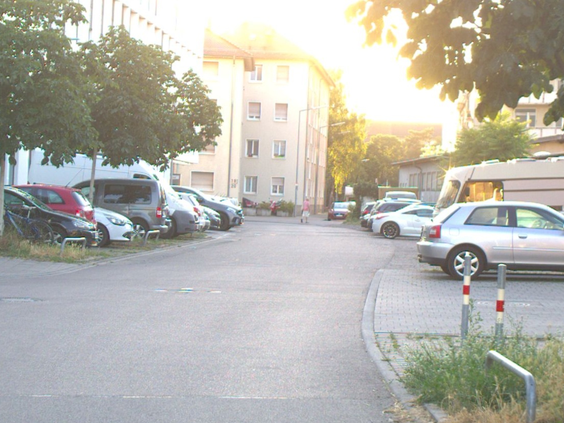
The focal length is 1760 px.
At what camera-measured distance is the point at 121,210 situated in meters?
45.3

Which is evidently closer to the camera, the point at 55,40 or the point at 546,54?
the point at 546,54

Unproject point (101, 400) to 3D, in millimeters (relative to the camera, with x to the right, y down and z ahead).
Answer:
(-1395, 1451, 13524)

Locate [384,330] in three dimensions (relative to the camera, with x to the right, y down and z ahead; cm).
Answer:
(121, 141, 2093)

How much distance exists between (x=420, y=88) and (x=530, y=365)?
3206 mm

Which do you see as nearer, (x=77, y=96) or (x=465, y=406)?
(x=465, y=406)

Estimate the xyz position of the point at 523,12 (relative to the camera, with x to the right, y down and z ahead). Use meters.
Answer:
(1.50, -1.23, 10.98)

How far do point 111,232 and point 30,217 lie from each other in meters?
2.47

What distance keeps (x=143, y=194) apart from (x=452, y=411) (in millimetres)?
37804

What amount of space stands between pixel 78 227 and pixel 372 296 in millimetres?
13309

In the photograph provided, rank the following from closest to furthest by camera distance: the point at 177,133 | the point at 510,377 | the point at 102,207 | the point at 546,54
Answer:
the point at 546,54 < the point at 510,377 < the point at 102,207 < the point at 177,133

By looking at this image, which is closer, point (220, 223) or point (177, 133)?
point (177, 133)

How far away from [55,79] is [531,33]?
26978 mm

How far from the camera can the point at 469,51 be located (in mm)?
11501

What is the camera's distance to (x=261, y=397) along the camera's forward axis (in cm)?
1407

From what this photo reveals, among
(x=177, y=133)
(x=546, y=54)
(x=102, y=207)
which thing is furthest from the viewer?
(x=177, y=133)

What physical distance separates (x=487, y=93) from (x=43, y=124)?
25855mm

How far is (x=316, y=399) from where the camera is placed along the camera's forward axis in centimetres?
1387

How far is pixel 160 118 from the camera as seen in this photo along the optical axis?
152 ft

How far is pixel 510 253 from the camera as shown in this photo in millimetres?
31883

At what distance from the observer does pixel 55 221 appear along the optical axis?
1499 inches

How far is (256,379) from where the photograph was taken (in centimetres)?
1537

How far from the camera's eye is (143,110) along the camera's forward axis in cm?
4651
